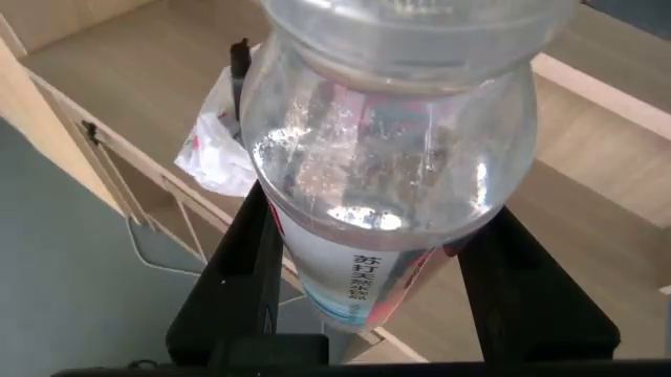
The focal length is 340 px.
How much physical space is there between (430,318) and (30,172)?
1386mm

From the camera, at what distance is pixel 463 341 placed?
497 mm

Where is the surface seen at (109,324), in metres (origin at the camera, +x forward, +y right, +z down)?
(0.990, -0.655, 0.401)

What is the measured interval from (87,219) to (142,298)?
0.342 metres

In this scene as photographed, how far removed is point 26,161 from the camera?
1.179 m

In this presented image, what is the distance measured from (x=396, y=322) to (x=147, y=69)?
25.29 inches

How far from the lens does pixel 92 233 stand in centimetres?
110.2

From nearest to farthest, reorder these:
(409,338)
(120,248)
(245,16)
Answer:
1. (409,338)
2. (245,16)
3. (120,248)

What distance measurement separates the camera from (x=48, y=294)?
99.8 centimetres

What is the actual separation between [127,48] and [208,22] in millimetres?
187

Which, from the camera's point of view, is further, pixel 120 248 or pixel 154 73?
pixel 120 248

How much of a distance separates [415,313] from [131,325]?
89.7 cm

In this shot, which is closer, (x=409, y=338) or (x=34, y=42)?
(x=409, y=338)

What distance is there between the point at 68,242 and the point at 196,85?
0.804m

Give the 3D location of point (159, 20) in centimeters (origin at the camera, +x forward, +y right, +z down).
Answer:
(74.4, -38.1, -36.6)

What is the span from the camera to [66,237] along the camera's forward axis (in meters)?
1.085

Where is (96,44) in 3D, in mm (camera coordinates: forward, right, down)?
(670, -468, -283)

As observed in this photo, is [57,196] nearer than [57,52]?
No

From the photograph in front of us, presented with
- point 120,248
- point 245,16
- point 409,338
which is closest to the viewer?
point 409,338

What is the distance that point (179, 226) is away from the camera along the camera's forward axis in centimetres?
106.0

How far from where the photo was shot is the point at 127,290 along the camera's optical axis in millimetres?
1037

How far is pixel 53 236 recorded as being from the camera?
3.540ft

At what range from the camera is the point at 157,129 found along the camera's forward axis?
23.24 inches
